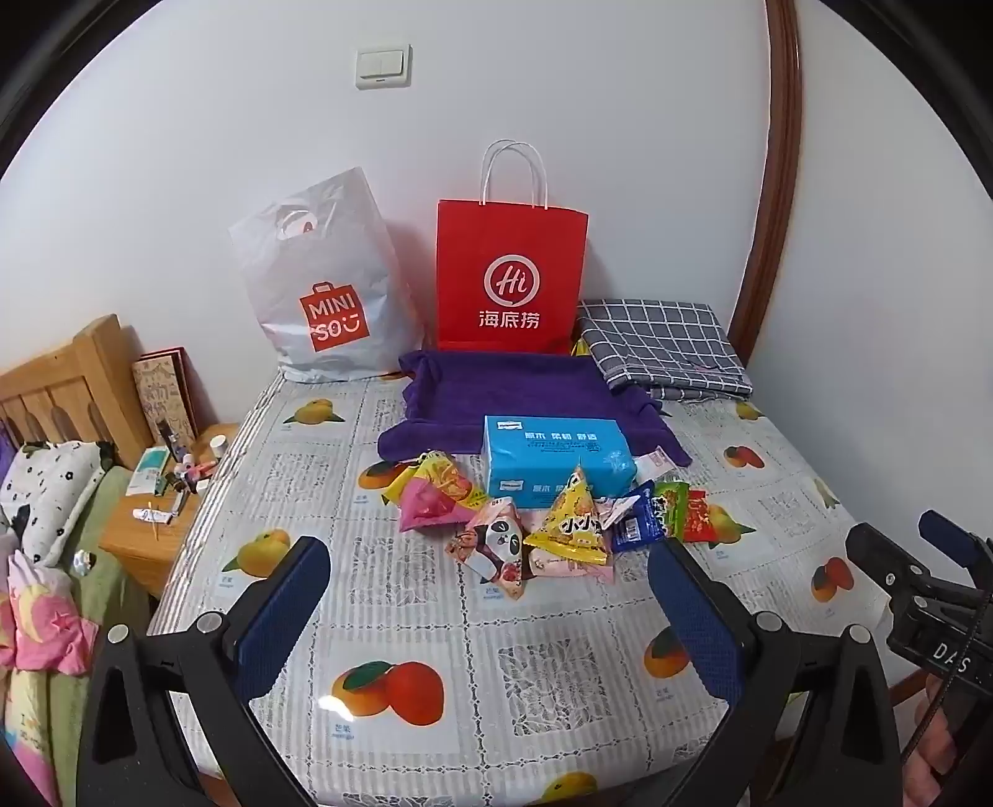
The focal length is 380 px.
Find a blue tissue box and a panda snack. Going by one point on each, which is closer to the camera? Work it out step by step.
Blue tissue box: at (529, 455), depth ≈ 37.2 cm
Panda snack: at (488, 547), depth ≈ 29.6 cm
Compare the depths: 29.6 < 37.2
Closer to the camera: panda snack
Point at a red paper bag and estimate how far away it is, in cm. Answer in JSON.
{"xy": [508, 262], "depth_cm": 52.8}
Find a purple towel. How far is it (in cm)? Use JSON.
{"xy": [450, 393], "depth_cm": 55.7}
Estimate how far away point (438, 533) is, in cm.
36.0
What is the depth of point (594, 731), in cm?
20.7
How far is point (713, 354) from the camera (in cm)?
65.9
